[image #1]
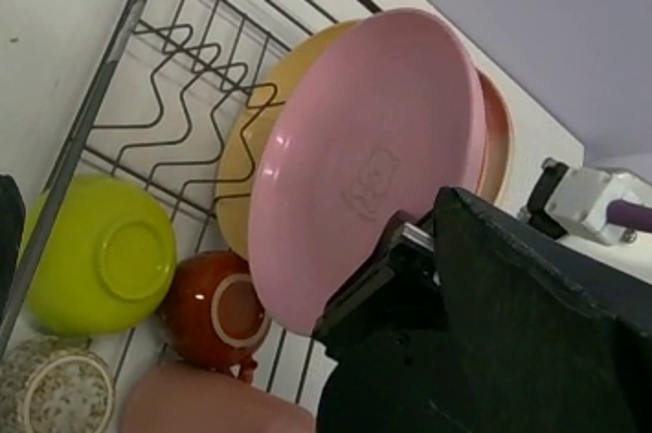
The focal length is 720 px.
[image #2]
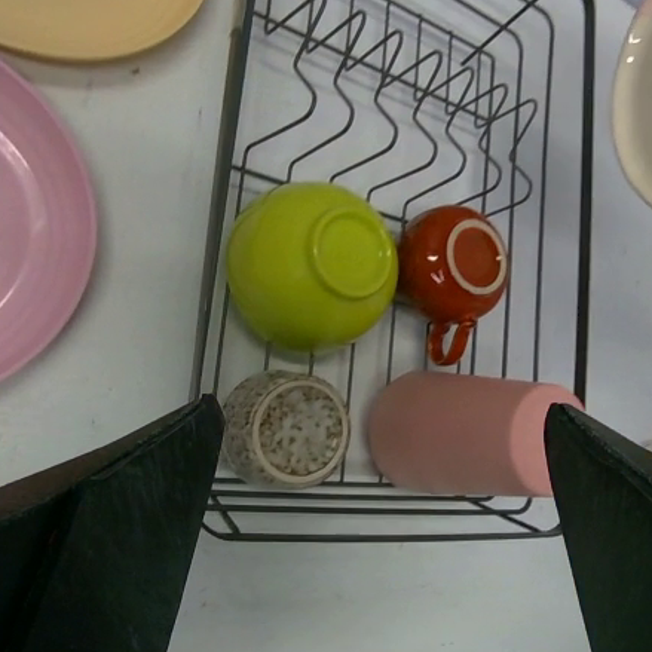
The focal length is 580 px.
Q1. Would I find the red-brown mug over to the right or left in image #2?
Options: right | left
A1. right

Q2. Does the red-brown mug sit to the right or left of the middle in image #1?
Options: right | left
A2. left

